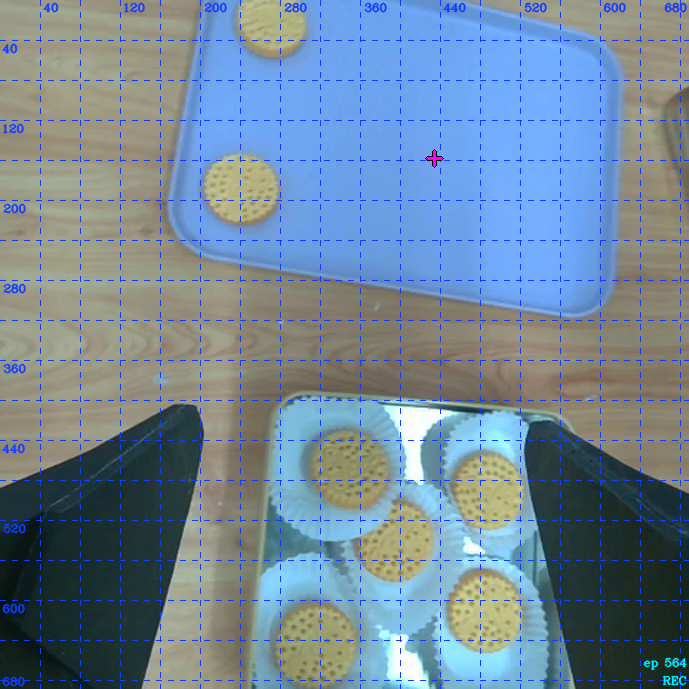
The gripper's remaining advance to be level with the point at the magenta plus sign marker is 30.4 cm.
